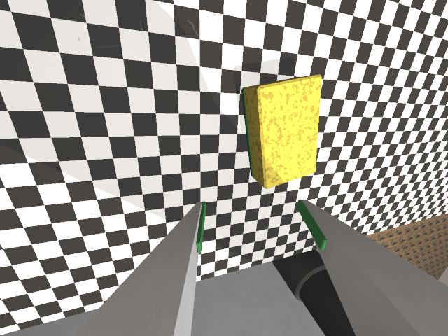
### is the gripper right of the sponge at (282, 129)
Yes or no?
no

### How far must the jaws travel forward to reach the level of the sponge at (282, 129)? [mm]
74 mm

